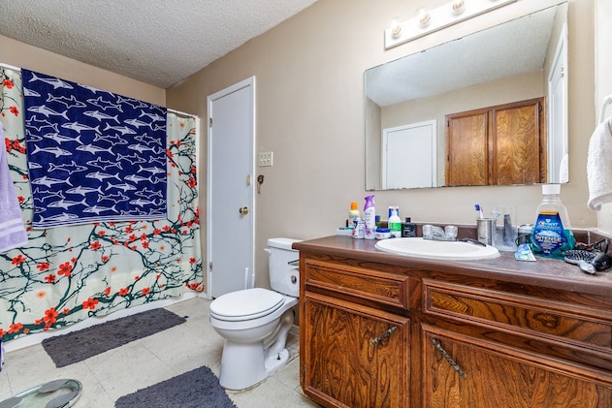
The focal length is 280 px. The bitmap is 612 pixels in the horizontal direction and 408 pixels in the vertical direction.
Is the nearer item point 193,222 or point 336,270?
point 336,270

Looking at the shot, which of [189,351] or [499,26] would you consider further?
[189,351]

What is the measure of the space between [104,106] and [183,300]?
1835mm

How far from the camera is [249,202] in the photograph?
2.28m

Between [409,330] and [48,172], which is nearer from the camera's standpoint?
[409,330]

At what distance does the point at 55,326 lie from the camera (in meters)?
1.98

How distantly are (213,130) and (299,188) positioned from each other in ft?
3.94

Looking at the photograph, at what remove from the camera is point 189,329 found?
211 cm

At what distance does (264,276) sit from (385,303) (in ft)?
4.36

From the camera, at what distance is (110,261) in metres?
2.24

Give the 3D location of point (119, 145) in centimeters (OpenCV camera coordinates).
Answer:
(-153, -48, 227)

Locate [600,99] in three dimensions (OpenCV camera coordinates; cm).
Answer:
(109, -39, 102)

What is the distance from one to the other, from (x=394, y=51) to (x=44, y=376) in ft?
8.72

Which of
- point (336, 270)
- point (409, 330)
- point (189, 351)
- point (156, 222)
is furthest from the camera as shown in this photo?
point (156, 222)

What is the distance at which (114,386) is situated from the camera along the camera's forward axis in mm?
1462

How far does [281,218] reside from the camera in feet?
6.76

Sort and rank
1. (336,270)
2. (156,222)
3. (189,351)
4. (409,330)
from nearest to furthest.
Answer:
(409,330) < (336,270) < (189,351) < (156,222)

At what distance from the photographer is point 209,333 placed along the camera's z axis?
2020mm

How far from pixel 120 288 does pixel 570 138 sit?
9.92 ft

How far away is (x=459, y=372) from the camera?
887mm

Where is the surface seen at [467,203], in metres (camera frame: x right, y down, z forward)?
(0.78, -0.01, 1.32)

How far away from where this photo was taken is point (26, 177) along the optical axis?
72.9 inches

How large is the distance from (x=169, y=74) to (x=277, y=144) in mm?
1607
